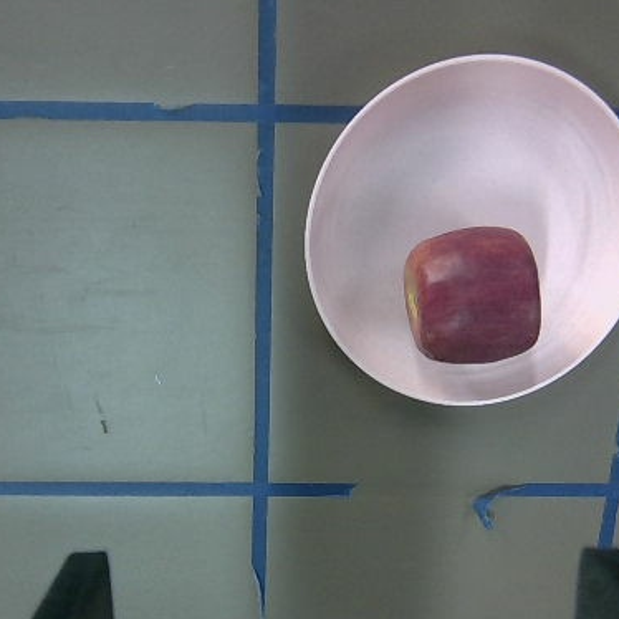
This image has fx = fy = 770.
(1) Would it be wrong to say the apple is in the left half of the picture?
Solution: Yes.
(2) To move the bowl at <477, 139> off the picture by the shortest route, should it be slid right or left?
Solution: Right.
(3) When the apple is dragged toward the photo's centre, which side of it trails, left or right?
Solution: Right.
